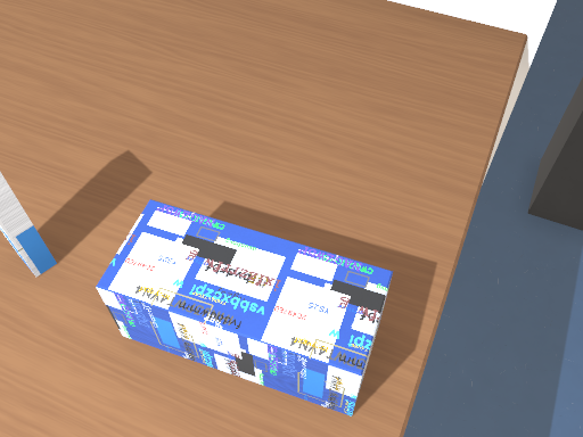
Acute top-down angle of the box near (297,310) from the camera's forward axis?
70°.

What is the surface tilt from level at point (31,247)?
90°.

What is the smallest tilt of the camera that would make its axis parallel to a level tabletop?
54°.

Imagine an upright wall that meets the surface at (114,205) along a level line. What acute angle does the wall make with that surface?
90°.

